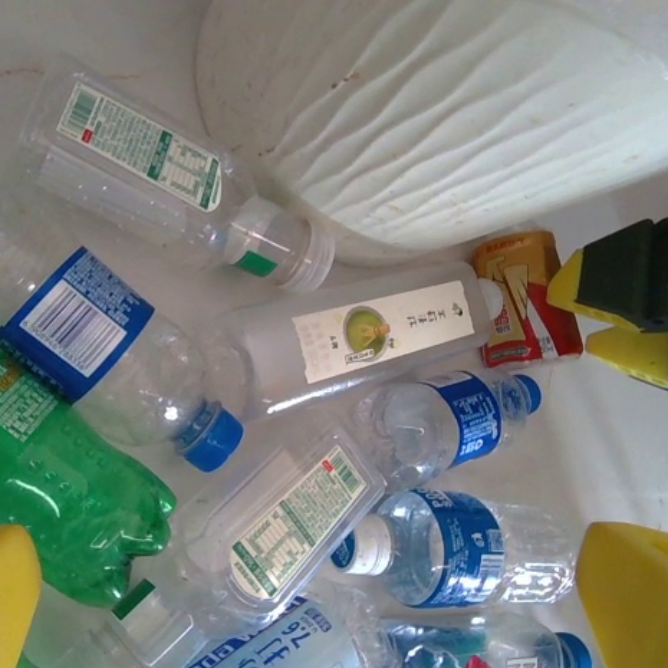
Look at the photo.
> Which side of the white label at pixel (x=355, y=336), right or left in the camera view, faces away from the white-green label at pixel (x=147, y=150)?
Right
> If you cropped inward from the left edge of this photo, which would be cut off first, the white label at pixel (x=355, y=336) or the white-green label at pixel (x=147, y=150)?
The white-green label
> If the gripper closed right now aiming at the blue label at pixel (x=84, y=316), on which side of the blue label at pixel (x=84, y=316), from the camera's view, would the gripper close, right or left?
Right
